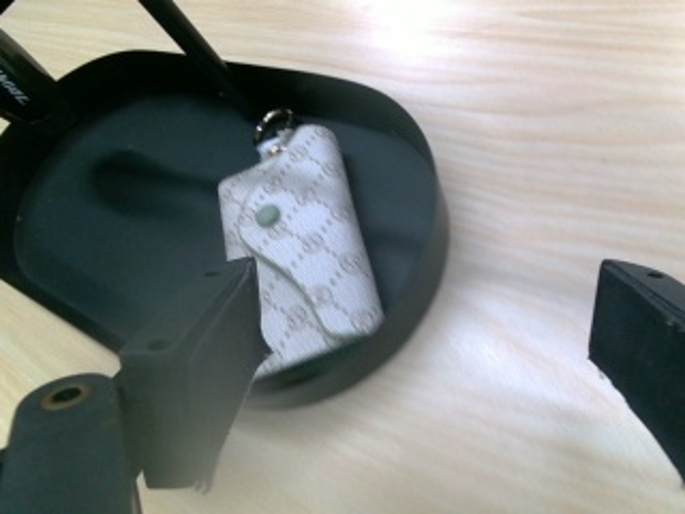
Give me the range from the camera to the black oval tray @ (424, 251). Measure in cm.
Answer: Maybe 16.6 centimeters.
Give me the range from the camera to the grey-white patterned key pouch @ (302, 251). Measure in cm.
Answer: Maybe 19.2 centimeters.
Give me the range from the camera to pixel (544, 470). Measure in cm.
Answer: Maybe 14.8 centimeters.
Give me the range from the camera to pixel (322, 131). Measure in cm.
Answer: Maybe 22.4 centimeters.
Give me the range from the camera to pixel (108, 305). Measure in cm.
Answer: Maybe 25.2 centimeters.
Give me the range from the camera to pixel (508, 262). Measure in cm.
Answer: Maybe 18.3 centimeters.
